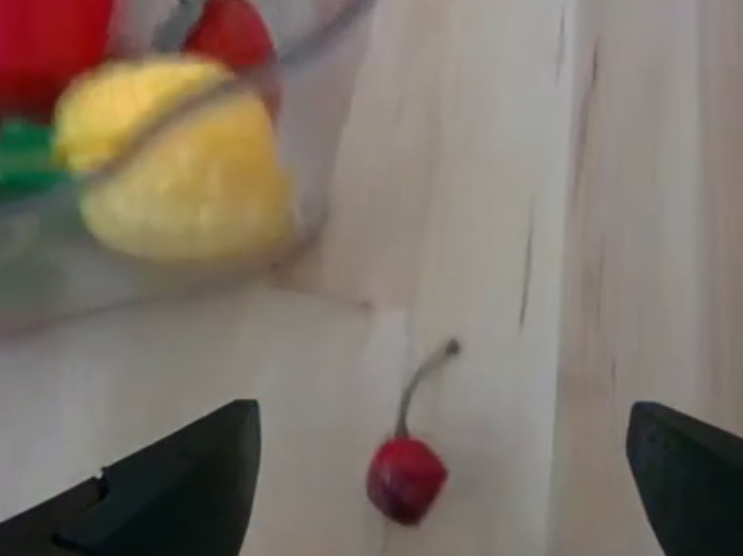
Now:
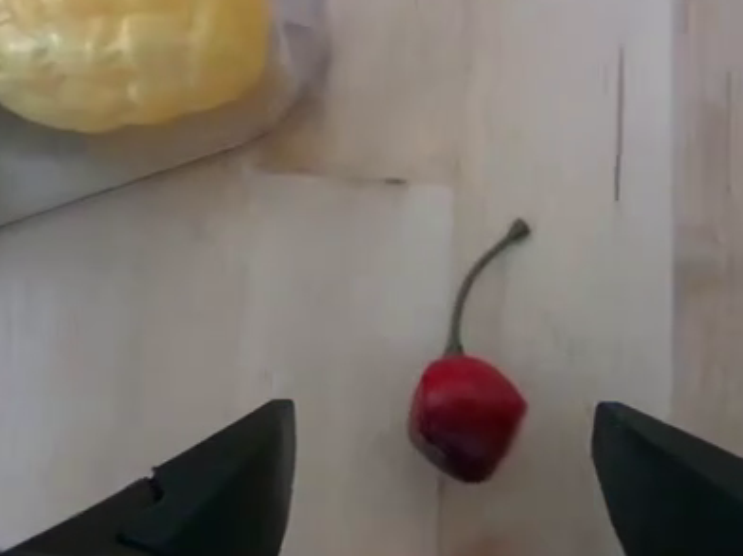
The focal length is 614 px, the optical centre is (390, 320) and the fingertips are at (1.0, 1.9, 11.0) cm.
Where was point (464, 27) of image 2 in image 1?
[424, 199]
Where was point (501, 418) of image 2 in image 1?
[431, 481]
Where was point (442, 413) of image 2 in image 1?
[389, 475]
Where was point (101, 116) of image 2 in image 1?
[170, 252]
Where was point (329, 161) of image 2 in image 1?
[321, 286]
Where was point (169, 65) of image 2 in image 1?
[226, 232]
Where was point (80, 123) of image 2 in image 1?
[152, 254]
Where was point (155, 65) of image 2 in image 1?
[218, 232]
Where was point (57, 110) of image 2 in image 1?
[141, 248]
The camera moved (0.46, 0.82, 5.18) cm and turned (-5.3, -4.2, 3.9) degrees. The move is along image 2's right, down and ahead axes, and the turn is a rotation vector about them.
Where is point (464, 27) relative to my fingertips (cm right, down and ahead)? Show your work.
Match in image 1: (424, 199)
Lens distortion: small
Corrected for the turn = (424, 199) rotated by (5.3, 4.2, -3.9) degrees = (460, 134)
Disparity in y = 134 − 27 = 107 px
Pixels from centre = 134 − 320 = -186 px
Depth = (focal length × move down − pixels from centre × move ahead) ÷ disparity = (614 × 0.82 − (-186) × 5.18) ÷ 107 = (503.48 − (-963.48)) ÷ 107 = 1466.96 ÷ 107 = 13.7 cm
Right of the camera = (x − centre x) × depth ÷ focal length = (464 − 390) × 13.7 ÷ 614 = 1.7 cm
Down from the camera = (y − centre y) × depth ÷ focal length = (27 − 320) × 13.7 ÷ 614 = -6.5 cm
From the fingertips = (right, down, depth) − fingertips = (1.7, -6.5, 13.7) − (1.0, 1.9, 11.0) = (0.7, -8.4, 2.7) cm
Is that point where the fingertips would close? no
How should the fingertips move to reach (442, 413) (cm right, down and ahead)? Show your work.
Match in image 1: (389, 475)
Lens distortion: small
Corrected for the turn = (389, 475) rotated by (5.3, 4.2, -3.9) degrees = (442, 414)
Disparity in y = 414 − 413 = 1 px, too small to triangulate
Depth by eye ≈ 10.5 cm
Right of the camera = (x − centre x) × depth ÷ focal length = (442 − 390) × 10.5 ÷ 614 = 0.9 cm
Down from the camera = (y − centre y) × depth ÷ focal length = (413 − 320) × 10.5 ÷ 614 = 1.6 cm
From the fingertips = (right, down, depth) − fingertips = (0.9, 1.6, 10.5) − (1.0, 1.9, 11.0) = (-0.1, -0.3, -0.5) cm
Is that point where the fingertips would close? yes
